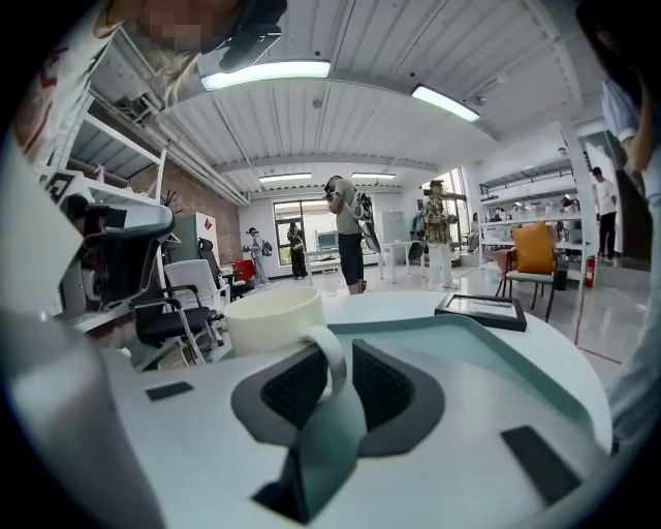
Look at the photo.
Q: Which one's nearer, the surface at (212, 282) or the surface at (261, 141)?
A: The surface at (212, 282).
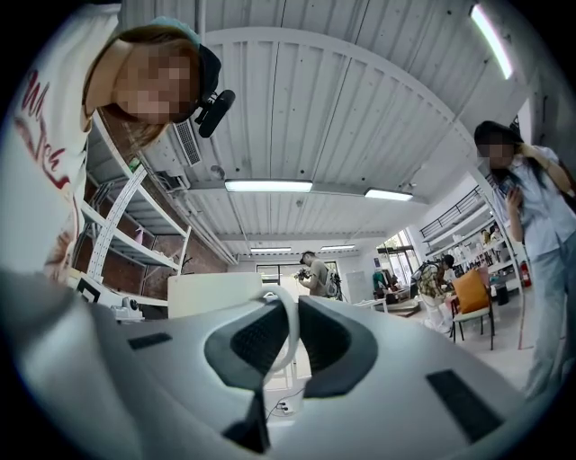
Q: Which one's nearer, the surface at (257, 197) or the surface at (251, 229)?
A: The surface at (257, 197).
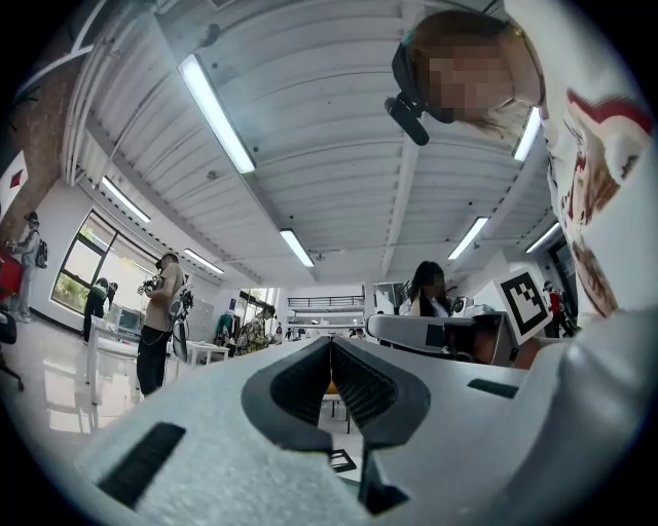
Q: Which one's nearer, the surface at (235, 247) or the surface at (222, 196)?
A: The surface at (222, 196).
